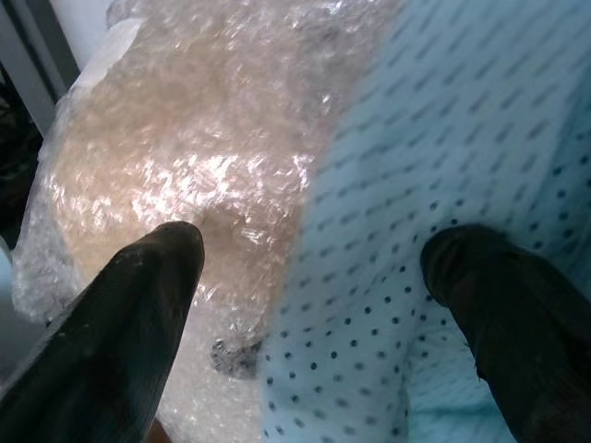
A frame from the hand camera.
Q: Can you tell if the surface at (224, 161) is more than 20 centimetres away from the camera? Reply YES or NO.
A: NO
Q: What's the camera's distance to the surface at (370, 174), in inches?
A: around 3.6 inches
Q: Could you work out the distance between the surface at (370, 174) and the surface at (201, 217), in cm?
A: around 5.0 centimetres
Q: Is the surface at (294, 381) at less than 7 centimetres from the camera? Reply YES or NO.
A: NO
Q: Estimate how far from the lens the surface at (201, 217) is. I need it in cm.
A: around 10.8 centimetres
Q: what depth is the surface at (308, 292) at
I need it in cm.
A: around 9.8 centimetres
